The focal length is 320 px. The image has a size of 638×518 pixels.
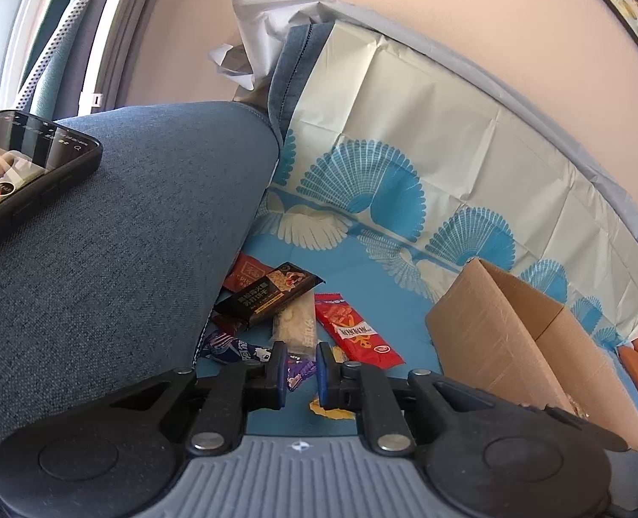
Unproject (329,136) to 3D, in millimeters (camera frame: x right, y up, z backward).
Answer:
(21, 225, -555)

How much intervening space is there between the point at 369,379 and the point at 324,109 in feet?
1.821

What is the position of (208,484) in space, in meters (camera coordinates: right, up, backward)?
(-0.019, -0.041, -0.044)

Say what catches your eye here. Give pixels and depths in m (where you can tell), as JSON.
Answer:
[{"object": "phone", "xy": [18, 167]}, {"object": "purple wrapper", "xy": [236, 350], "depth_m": 0.256}, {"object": "black bar", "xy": [269, 295], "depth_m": 0.318}]

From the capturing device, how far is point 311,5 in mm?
482

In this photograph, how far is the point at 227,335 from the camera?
29.2cm

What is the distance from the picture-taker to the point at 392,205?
2.022 feet

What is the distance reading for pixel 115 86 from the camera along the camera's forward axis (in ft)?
1.996

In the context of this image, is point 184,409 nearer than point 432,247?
Yes

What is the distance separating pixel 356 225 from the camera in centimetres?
60.6

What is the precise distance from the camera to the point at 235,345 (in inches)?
10.23

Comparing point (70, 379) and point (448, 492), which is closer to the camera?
point (448, 492)

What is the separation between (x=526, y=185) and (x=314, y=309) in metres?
0.641

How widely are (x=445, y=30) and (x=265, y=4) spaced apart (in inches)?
18.04

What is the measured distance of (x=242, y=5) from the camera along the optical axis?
50.1cm

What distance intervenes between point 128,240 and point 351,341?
27.2 cm

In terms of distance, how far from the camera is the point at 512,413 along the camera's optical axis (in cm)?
6.3

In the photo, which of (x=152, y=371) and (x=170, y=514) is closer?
(x=170, y=514)
